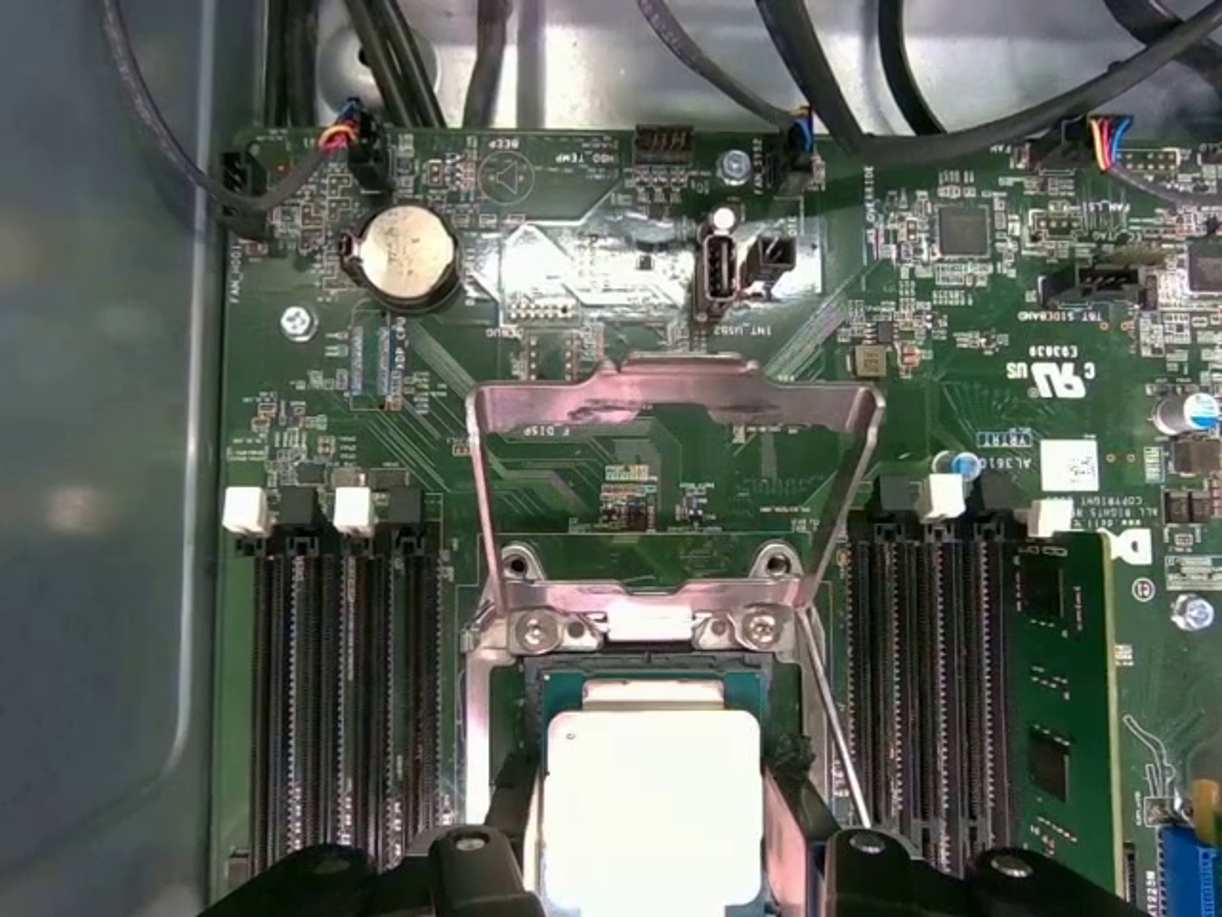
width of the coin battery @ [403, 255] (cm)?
It's about 2.3 cm across.
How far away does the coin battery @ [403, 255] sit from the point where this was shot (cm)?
15.9 cm from the camera.
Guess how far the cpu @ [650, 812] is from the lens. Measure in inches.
It's roughly 5.7 in from the lens.
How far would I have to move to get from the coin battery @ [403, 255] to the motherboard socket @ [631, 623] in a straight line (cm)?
Estimated: 9.0 cm.
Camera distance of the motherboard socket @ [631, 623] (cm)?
It's roughly 15.5 cm from the lens.
